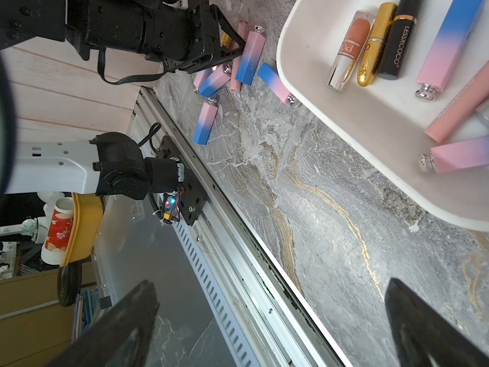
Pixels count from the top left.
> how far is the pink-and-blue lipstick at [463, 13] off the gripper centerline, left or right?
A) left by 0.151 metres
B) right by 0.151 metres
B
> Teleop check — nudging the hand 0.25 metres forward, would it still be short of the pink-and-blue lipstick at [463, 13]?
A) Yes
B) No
B
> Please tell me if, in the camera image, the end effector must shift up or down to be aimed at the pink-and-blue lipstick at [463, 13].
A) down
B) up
B
